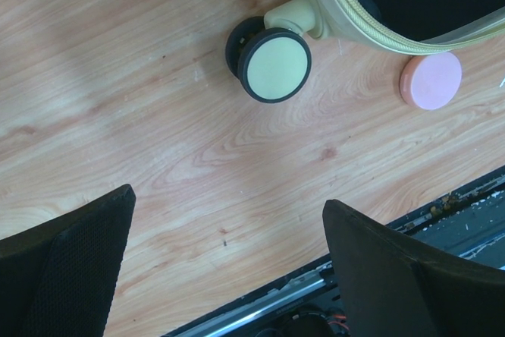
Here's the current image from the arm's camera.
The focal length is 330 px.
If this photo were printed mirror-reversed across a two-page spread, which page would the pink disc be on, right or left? Left.
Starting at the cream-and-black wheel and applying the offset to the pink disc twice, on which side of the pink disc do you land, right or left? Right.
